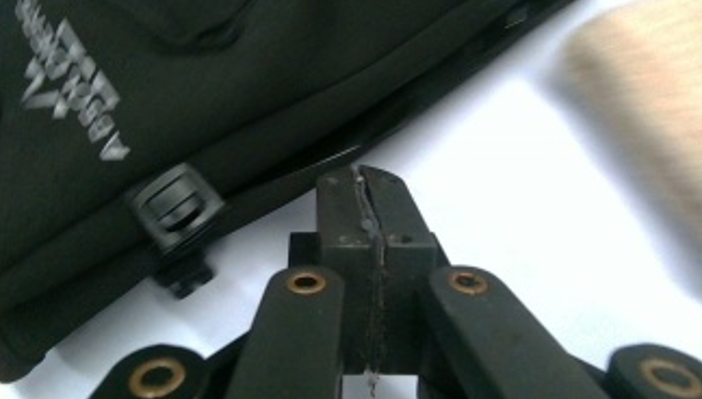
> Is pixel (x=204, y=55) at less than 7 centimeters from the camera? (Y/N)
N
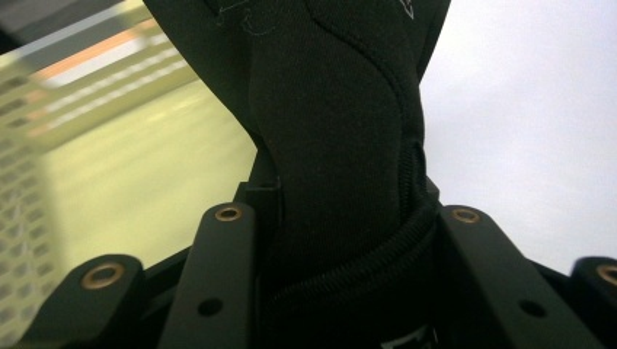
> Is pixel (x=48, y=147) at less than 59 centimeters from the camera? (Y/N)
Y
